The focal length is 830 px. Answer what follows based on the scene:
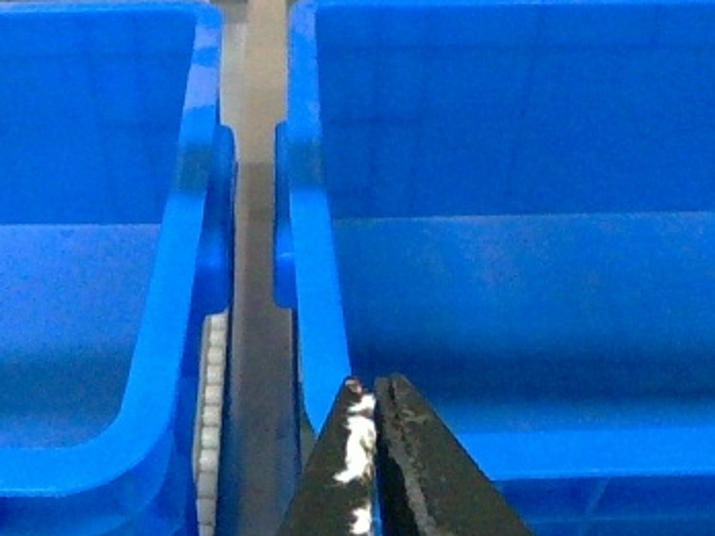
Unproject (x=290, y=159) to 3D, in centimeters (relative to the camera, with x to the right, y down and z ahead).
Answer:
(-2.9, -4.5, 34.1)

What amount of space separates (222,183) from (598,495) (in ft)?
0.649

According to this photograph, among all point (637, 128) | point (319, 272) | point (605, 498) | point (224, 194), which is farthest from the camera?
point (637, 128)

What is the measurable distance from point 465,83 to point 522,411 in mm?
194

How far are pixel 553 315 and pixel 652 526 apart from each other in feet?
0.864

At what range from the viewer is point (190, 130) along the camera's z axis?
35.7 cm

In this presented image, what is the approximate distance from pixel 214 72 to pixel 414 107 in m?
0.151

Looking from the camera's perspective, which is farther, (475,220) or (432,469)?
(475,220)

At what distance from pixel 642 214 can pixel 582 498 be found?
380 mm

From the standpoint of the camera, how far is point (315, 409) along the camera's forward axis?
234mm

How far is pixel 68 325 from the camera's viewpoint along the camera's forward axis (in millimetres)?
480

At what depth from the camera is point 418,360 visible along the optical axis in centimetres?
47.8

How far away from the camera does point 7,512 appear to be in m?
0.223

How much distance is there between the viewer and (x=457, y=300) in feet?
1.686

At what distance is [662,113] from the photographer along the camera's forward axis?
20.76 inches

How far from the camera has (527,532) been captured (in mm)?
77

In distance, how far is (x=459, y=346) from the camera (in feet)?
1.603

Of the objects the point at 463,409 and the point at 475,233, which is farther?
the point at 475,233

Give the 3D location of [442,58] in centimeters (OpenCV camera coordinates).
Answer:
(4.9, -12.3, 48.5)

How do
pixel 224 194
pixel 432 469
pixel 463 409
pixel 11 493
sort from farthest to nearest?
pixel 463 409 → pixel 224 194 → pixel 11 493 → pixel 432 469

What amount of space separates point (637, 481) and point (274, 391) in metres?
0.229

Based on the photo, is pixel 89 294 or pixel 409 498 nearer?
pixel 409 498

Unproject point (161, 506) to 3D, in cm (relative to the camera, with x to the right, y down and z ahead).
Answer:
(-6.2, 7.4, 25.8)
